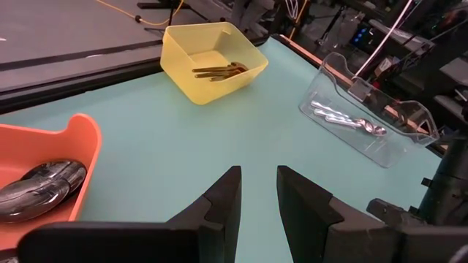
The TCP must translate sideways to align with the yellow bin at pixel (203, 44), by eight centimetres to the left.
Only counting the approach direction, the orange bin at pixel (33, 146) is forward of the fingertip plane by ten centimetres.
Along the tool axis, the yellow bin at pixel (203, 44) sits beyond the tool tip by forty-two centimetres.
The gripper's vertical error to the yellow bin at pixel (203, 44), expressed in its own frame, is six centimetres up.
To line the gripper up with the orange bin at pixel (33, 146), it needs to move twenty centimetres to the left.
